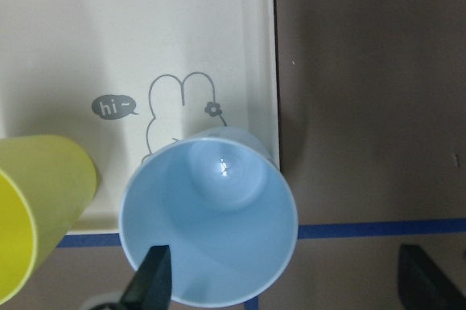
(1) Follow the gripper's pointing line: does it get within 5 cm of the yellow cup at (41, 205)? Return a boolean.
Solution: false
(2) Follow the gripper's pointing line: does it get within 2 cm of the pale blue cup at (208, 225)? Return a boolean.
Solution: false
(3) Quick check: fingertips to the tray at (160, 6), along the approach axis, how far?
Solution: About 8.0 cm along the axis.
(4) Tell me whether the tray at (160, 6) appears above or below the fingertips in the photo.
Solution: The tray at (160, 6) appears above the fingertips in the photo.
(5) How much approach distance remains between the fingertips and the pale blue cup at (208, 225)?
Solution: Looks like 5.8 cm.
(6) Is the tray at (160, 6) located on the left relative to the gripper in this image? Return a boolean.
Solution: true
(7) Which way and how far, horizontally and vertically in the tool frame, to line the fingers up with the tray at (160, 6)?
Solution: It's 7.3 cm left and 11.8 cm up in the gripper's frame.
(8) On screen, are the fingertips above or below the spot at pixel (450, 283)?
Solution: In the image, the fingertips are above the spot at pixel (450, 283).
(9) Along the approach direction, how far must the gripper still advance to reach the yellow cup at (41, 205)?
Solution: 1.0 cm along the approach axis.
